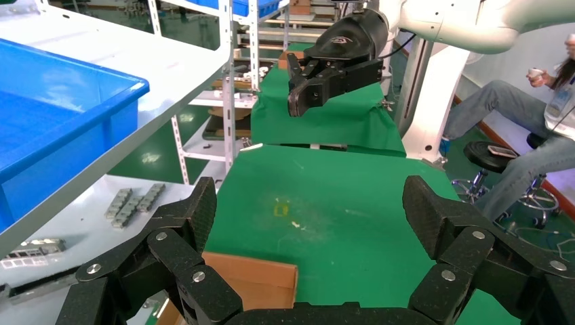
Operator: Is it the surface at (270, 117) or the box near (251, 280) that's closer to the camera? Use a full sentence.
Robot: Between the surface at (270, 117) and the box near (251, 280), the lens is nearest to the box near (251, 280).
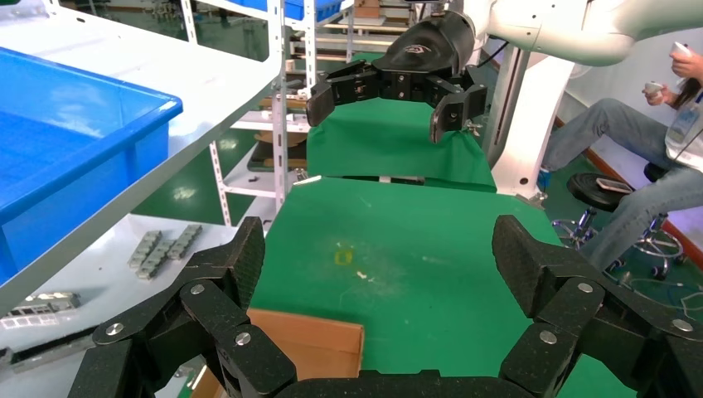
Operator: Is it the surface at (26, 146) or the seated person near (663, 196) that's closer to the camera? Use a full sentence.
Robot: Between the surface at (26, 146) and the seated person near (663, 196), the lens is nearest to the surface at (26, 146).
